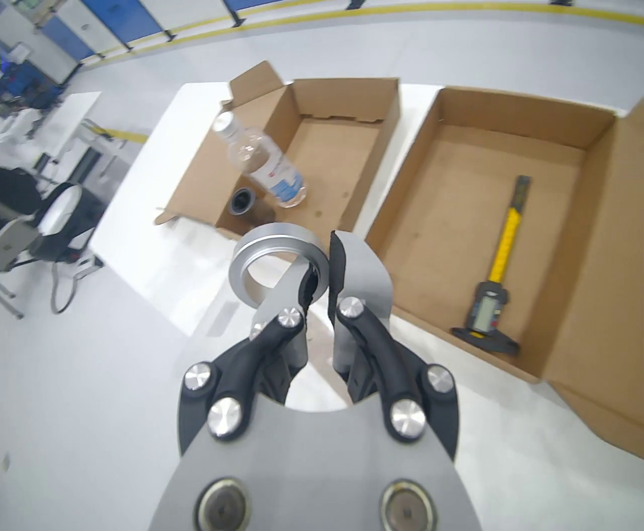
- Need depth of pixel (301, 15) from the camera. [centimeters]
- Around 211.2 cm
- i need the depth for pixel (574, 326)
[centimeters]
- Around 20.5 cm
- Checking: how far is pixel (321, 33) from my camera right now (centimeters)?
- Around 196.1 cm
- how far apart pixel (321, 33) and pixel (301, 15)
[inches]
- Around 16.5 in
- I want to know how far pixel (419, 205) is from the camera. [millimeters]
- Around 357 mm
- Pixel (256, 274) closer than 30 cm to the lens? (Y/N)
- N
